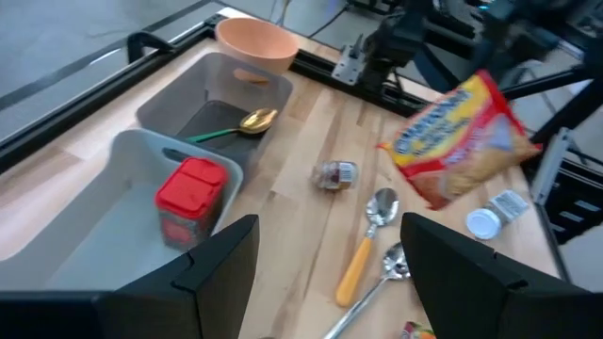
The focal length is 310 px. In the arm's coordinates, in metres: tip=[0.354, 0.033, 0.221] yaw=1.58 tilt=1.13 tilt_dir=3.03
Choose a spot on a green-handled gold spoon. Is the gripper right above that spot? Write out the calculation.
Green-handled gold spoon: at (256, 122)
Spot straight below the gripper: below the picture
Gap right in the picture ≈ -0.032 m
Gap up in the picture ≈ 0.320 m
Picture right, in the arm's axes = (cos(yaw), sin(yaw)) = (cos(1.58), sin(1.58)) = (-0.009, 1.000)
Picture up, in the arm's axes = (-sin(yaw), cos(yaw)) = (-1.000, -0.009)
Move = gap right * picture right + gap up * picture up = -0.032 * (-0.009, 1.000) + 0.320 * (-1.000, -0.009) = (-0.320, -0.035) m
Target = tip + move = (0.354, 0.033) + (-0.320, -0.035) = (0.034, -0.002) m
Length of the move = sqrt((-0.320)^2 + (-0.035)^2) = 0.322 m
Lined up (within 0.02 m)? 0.322 >= 0.02, so no
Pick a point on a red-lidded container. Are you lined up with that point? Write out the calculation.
Red-lidded container: at (189, 194)
Spot straight below the gripper: below the picture
Gap right in the picture ≈ -0.080 m
Gap up in the picture ≈ 0.118 m
Picture right, in the arm's axes = (cos(yaw), sin(yaw)) = (cos(1.58), sin(1.58)) = (-0.009, 1.000)
Picture up, in the arm's axes = (-sin(yaw), cos(yaw)) = (-1.000, -0.009)
Move = gap right * picture right + gap up * picture up = -0.080 * (-0.009, 1.000) + 0.118 * (-1.000, -0.009) = (-0.117, -0.081) m
Target = tip + move = (0.354, 0.033) + (-0.117, -0.081) = (0.237, -0.048) m
Length of the move = sqrt((-0.117)^2 + (-0.081)^2) = 0.142 m
Lined up (within 0.02 m)? 0.142 >= 0.02, so no
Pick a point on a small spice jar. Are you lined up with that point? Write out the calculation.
Small spice jar: at (335, 173)
Spot straight below the gripper: below the picture
Gap right in the picture ≈ 0.088 m
Gap up in the picture ≈ 0.235 m
Picture right, in the arm's axes = (cos(yaw), sin(yaw)) = (cos(1.58), sin(1.58)) = (-0.009, 1.000)
Picture up, in the arm's axes = (-sin(yaw), cos(yaw)) = (-1.000, -0.009)
Move = gap right * picture right + gap up * picture up = 0.088 * (-0.009, 1.000) + 0.235 * (-1.000, -0.009) = (-0.236, 0.086) m
Target = tip + move = (0.354, 0.033) + (-0.236, 0.086) = (0.118, 0.119) m
Length of the move = sqrt((-0.236)^2 + 0.086^2) = 0.251 m
Lined up (within 0.02 m)? 0.251 >= 0.02, so no
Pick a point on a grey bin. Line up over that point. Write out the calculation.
Grey bin: at (202, 104)
Spot straight below the gripper: below the picture
Gap right in the picture ≈ -0.123 m
Gap up in the picture ≈ 0.355 m
Picture right, in the arm's axes = (cos(yaw), sin(yaw)) = (cos(1.58), sin(1.58)) = (-0.009, 1.000)
Picture up, in the arm's axes = (-sin(yaw), cos(yaw)) = (-1.000, -0.009)
Move = gap right * picture right + gap up * picture up = -0.123 * (-0.009, 1.000) + 0.355 * (-1.000, -0.009) = (-0.354, -0.126) m
Target = tip + move = (0.354, 0.033) + (-0.354, -0.126) = (0.000, -0.093) m
Length of the move = sqrt((-0.354)^2 + (-0.126)^2) = 0.376 m
Lined up to begin with (within 0.02 m)? 0.376 >= 0.02, so no
